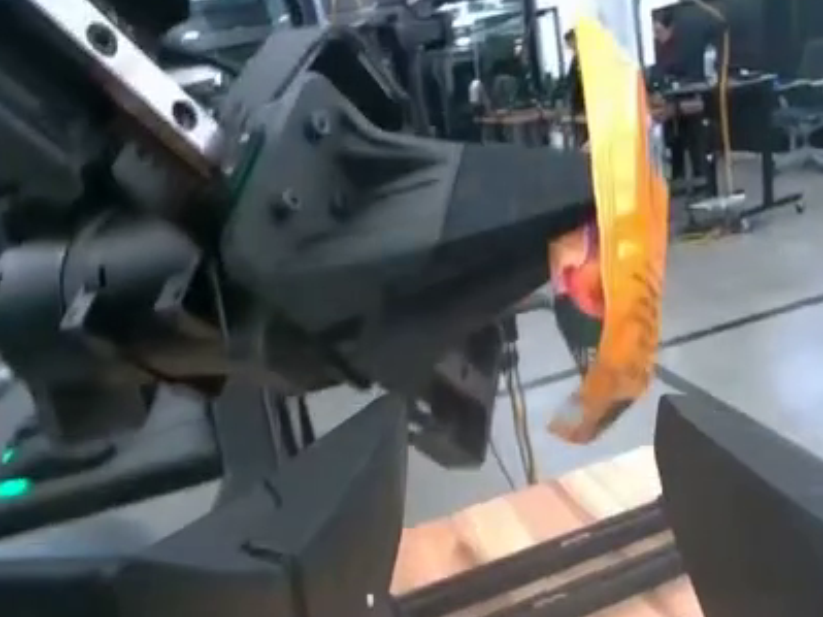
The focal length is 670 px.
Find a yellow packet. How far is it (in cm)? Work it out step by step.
Location: (626, 240)
Opposite edges: (593, 437), (624, 55)
Size in the image = √((624 − 593)² + (437 − 55)²) = 383 px
Actual size ≈ 7.7 cm
Distance from the camera = focal length × actual size / size in the image = 670 × 7.7 / 383 = 13.5 cm
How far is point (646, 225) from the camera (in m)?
0.13
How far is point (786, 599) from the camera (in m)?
0.07
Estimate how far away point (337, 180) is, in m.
0.16
